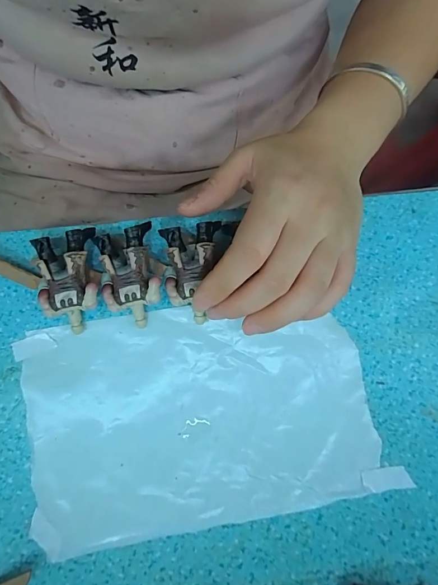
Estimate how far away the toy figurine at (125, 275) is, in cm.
21.4
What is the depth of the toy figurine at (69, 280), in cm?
21.2
